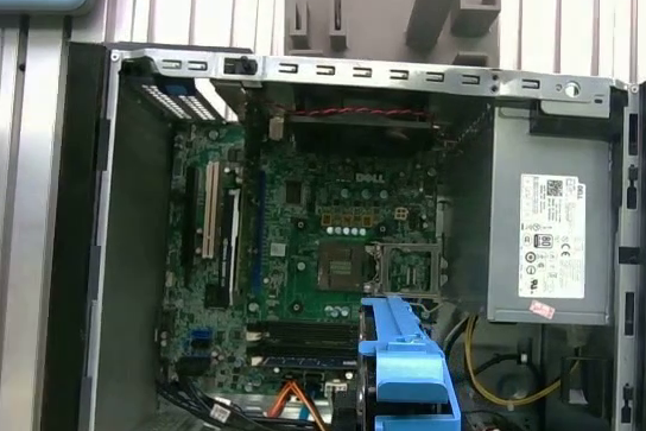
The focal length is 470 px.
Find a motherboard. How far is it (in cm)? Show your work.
Location: (285, 233)
Endpoints: (168, 253), (440, 276)
Size in pixels = √((440 − 168)² + (276 − 253)²) = 273 px
Physical size ≈ 24.4 cm
Depth = focal length × physical size / size in pixels = 470 × 24.4 / 273 = 42.0 cm
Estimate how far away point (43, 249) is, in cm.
43.7
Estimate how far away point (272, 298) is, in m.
0.43
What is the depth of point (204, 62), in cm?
27.6
